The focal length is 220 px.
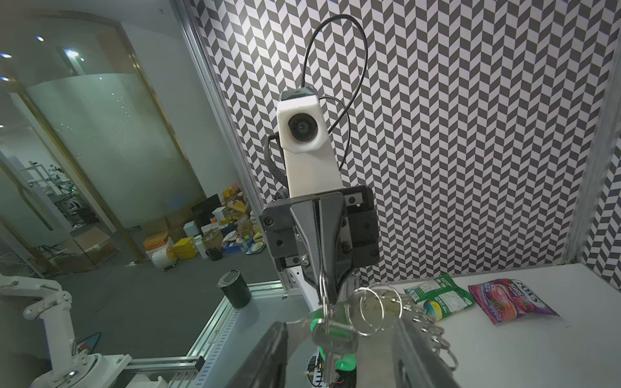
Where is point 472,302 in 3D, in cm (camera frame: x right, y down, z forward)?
(41.9, 26.8, 63.3)

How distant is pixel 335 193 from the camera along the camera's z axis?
0.616ft

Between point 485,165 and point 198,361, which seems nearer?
point 485,165

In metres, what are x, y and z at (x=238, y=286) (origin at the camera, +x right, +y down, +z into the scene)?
(-0.324, 0.282, 0.781)

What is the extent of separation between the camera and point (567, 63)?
1.595ft

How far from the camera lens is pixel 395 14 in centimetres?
47.3

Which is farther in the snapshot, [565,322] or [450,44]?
[565,322]

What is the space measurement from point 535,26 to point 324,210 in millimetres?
647

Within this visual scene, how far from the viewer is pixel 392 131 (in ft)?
1.890

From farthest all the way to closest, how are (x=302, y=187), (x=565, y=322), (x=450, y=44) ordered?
(x=565, y=322)
(x=450, y=44)
(x=302, y=187)

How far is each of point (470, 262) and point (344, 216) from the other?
29.30 inches

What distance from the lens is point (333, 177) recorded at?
192 millimetres

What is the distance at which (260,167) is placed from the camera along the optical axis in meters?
0.651

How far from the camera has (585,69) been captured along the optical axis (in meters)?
0.486

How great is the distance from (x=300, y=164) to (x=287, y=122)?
3.6cm

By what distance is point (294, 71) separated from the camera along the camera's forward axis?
533 millimetres

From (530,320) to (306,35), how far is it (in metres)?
0.872

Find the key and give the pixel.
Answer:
[330,338]
